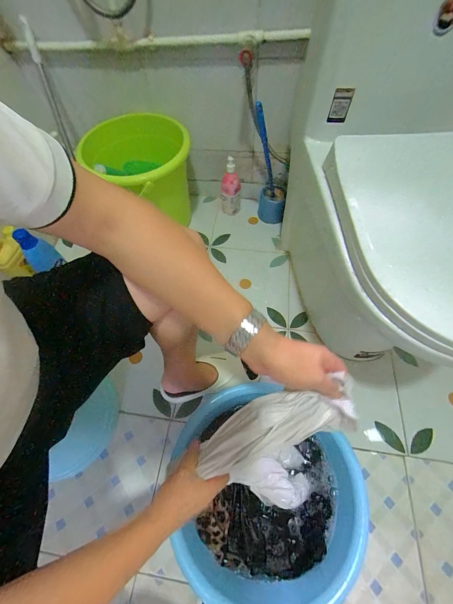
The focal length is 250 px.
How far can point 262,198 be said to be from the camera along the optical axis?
977mm

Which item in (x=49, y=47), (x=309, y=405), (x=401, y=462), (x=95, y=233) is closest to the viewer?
(x=95, y=233)

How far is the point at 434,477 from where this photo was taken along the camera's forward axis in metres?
0.593

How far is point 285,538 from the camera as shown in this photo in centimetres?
50.1

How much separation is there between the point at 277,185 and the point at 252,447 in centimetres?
86.2

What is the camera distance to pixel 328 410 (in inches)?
13.00

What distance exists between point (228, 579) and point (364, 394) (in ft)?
1.618

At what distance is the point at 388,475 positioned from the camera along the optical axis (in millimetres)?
598

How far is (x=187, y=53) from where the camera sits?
26.50 inches

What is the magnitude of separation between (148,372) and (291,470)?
0.446m

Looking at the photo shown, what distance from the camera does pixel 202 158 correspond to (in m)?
0.949

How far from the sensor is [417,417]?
65.2 cm

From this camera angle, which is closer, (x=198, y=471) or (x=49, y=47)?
(x=198, y=471)

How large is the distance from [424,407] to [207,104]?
3.674 ft

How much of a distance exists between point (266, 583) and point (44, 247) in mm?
949

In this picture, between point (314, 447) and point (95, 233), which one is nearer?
point (95, 233)

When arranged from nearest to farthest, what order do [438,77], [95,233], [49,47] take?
[95,233], [438,77], [49,47]

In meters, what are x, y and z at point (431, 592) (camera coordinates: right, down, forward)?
(0.415, 0.586, 0.504)

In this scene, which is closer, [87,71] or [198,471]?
[198,471]

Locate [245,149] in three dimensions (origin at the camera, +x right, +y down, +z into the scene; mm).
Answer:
(69, -543, 889)

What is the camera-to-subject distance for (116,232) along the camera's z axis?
0.882 feet

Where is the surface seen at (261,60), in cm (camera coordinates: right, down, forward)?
(9.5, -66.1, 68.3)

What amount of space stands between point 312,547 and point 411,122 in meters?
1.003
